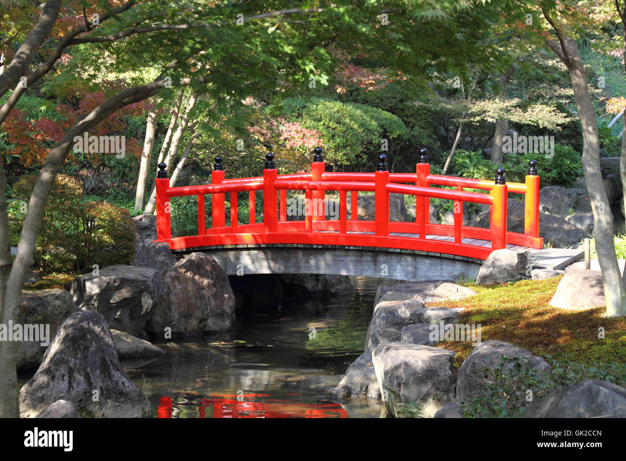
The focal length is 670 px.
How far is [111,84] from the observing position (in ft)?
31.6

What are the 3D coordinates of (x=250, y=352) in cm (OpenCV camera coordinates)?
(-92, 180, 997)

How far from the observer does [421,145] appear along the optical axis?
2086 cm

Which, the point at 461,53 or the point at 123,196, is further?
the point at 123,196

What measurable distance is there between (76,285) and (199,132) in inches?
201

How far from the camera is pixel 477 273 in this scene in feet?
32.7

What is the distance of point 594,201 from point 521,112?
11706mm

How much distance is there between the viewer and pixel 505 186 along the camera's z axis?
965 cm

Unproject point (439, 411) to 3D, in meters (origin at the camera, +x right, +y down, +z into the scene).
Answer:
(1.14, 1.62, 6.08)

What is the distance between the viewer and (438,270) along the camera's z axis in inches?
408

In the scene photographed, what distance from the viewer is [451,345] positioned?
24.1ft

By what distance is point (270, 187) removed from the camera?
11.1m

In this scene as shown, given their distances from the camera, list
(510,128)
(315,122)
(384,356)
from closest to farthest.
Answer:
(384,356), (315,122), (510,128)

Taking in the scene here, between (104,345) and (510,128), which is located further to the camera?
(510,128)

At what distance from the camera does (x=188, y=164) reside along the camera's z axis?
16516 mm

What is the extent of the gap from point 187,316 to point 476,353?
595cm

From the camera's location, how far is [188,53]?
17.0ft

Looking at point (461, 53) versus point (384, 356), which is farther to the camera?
point (384, 356)

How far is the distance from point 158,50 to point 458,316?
14.6 ft

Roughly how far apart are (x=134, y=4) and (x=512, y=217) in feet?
28.4

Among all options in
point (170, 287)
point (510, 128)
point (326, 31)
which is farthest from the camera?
point (510, 128)

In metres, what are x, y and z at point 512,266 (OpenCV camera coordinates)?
(2.67, 0.48, 9.02)

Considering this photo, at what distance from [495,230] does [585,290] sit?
2.24m
